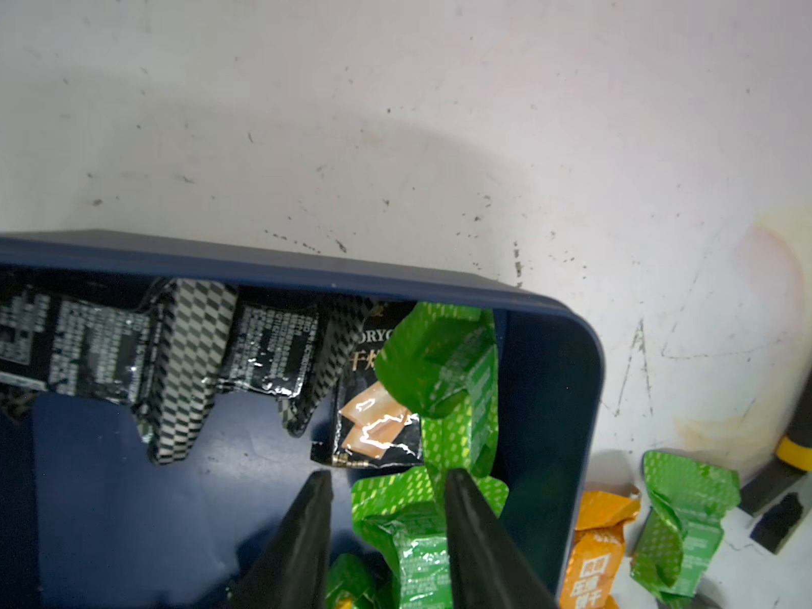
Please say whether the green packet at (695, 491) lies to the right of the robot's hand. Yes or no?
yes

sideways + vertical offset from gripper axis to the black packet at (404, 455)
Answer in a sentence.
Aligning the claw with the black packet at (404, 455) in the gripper's own frame takes 0.6 cm to the right and 3.0 cm down.

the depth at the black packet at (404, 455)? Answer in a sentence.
I'd say 14.1 cm.

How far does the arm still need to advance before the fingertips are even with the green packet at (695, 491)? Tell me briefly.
6.6 cm in the pointing direction.

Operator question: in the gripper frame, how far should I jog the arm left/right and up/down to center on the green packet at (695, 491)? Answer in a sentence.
To line the gripper up with the green packet at (695, 491) in its own frame, it should move 17.7 cm to the right and 9.5 cm down.

